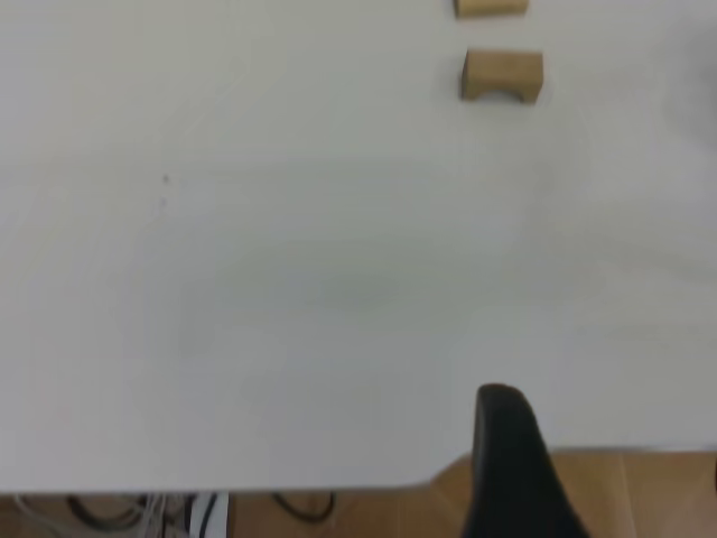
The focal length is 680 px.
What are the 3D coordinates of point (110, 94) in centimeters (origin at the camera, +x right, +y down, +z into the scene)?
(-21.3, -15.2, 57.7)

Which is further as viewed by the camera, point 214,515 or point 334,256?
point 214,515

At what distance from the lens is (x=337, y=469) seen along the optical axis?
454 millimetres

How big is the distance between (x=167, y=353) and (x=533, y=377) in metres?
0.257

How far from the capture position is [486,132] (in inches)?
22.25

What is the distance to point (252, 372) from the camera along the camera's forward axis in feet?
1.575

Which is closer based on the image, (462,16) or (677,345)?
(677,345)

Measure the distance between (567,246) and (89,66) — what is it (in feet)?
1.389

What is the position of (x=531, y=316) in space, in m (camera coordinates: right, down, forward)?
(0.120, 0.029, 0.499)

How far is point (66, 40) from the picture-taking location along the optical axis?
1.970 feet

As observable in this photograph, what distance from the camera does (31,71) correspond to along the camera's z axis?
587mm

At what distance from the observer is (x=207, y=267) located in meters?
0.513

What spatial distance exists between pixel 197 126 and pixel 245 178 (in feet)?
0.215

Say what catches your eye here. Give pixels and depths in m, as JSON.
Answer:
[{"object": "arched block", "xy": [501, 74], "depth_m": 0.548}]

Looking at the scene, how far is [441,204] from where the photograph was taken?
0.537m

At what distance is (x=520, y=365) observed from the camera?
0.484 meters

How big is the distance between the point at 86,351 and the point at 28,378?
41 millimetres

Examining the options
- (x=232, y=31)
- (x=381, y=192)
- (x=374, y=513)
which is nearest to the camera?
(x=381, y=192)
